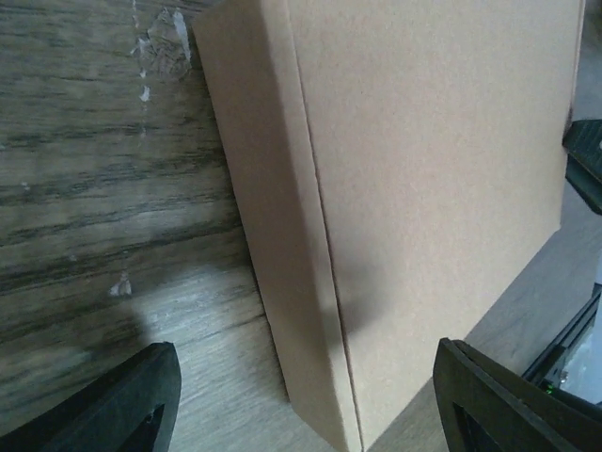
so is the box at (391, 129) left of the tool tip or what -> No
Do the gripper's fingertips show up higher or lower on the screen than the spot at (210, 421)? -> Higher.
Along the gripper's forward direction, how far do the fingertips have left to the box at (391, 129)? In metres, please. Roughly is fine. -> Roughly 0.03 metres.
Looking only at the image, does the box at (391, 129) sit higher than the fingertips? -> Yes.
